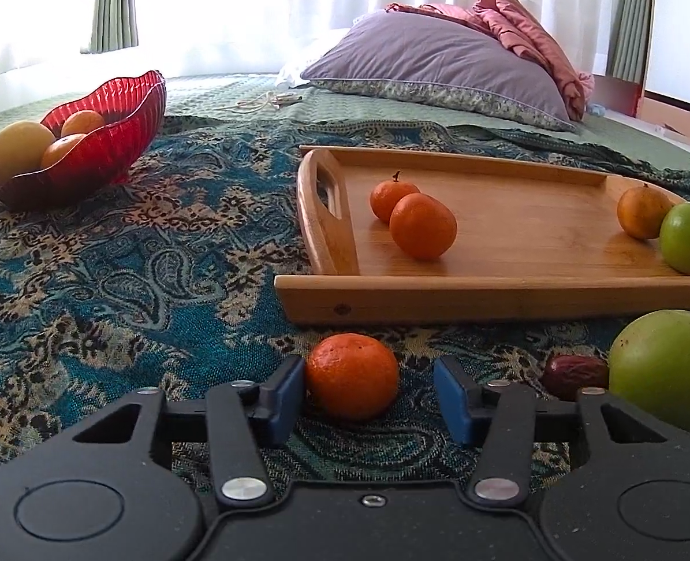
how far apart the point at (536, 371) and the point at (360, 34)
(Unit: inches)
approx 42.1in
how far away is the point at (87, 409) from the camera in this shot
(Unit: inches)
I'd estimate 5.6in.
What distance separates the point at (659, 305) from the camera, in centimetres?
Roughly 21.5cm from the viewpoint.
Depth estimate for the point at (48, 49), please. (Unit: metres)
That's 1.055m.
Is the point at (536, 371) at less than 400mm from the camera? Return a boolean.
True
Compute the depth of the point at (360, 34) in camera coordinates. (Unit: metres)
0.999m or so.
